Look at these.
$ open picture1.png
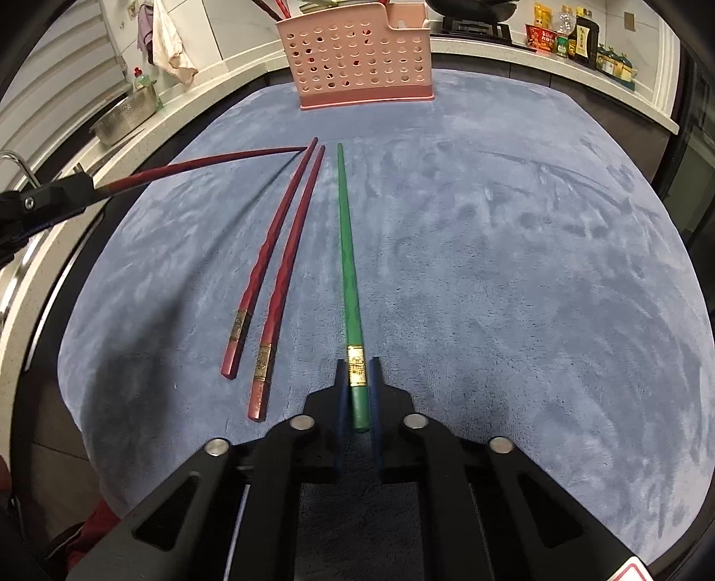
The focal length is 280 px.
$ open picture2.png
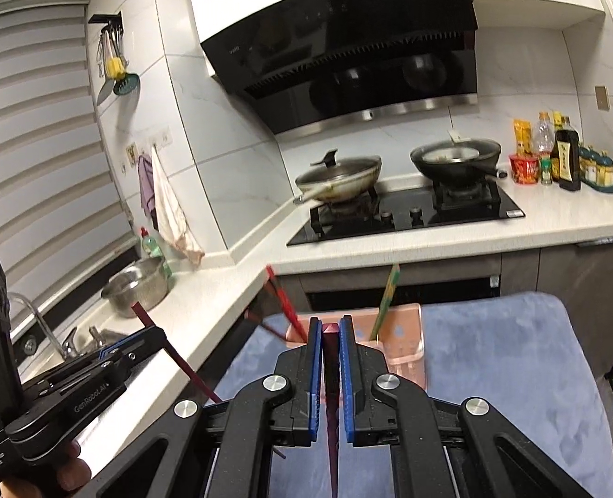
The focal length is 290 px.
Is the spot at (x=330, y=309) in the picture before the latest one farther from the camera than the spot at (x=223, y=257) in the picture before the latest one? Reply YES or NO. NO
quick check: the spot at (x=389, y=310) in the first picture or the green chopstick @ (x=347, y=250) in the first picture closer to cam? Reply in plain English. The spot at (x=389, y=310) in the first picture sits closer.
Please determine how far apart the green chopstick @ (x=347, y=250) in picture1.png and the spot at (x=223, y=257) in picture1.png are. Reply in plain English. Best guess: 9.5 centimetres.
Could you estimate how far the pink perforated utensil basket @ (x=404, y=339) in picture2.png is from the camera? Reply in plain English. Close to 39.3 centimetres.
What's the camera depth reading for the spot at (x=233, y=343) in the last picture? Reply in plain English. The depth is 70.0 centimetres.
